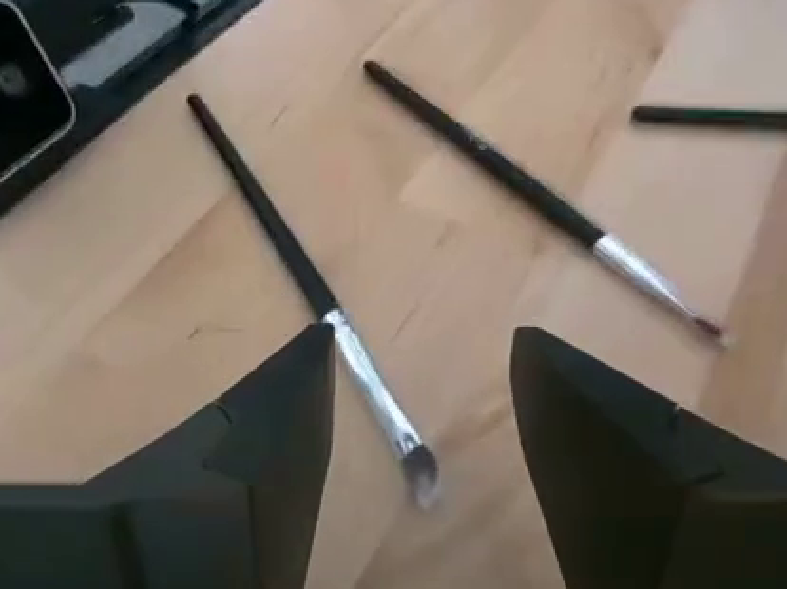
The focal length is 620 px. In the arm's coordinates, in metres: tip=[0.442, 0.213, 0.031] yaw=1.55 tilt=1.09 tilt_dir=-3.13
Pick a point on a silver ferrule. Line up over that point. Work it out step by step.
Silver ferrule: at (403, 436)
Where the gripper would land: (432, 469)
Gap right in the image: about -0.006 m
Gap up in the image: about 0.008 m
Image right, in the arm's axes = (cos(yaw), sin(yaw)) = (cos(1.55), sin(1.55)) = (0.021, 1.000)
Image up, in the arm's axes = (-sin(yaw), cos(yaw)) = (-1.000, 0.021)
Move = gap right * image right + gap up * image up = -0.006 * (0.021, 1.000) + 0.008 * (-1.000, 0.021) = (-0.008, -0.006) m
Target = tip + move = (0.442, 0.213) + (-0.008, -0.006) = (0.434, 0.207) m
Distance to move = sqrt((-0.008)^2 + (-0.006)^2) = 0.010 m
Lined up before moving (within 0.02 m)? 0.010 < 0.02, so yes
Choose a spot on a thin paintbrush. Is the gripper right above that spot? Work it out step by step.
Thin paintbrush: at (611, 251)
Where the gripper would land: (432, 469)
Gap right in the image: about 0.050 m
Gap up in the image: about 0.055 m
Image right, in the arm's axes = (cos(yaw), sin(yaw)) = (cos(1.55), sin(1.55)) = (0.021, 1.000)
Image up, in the arm's axes = (-sin(yaw), cos(yaw)) = (-1.000, 0.021)
Move = gap right * image right + gap up * image up = 0.050 * (0.021, 1.000) + 0.055 * (-1.000, 0.021) = (-0.054, 0.051) m
Target = tip + move = (0.442, 0.213) + (-0.054, 0.051) = (0.388, 0.264) m
Distance to move = sqrt((-0.054)^2 + 0.051^2) = 0.074 m
Lined up (within 0.02 m)? 0.074 >= 0.02, so no
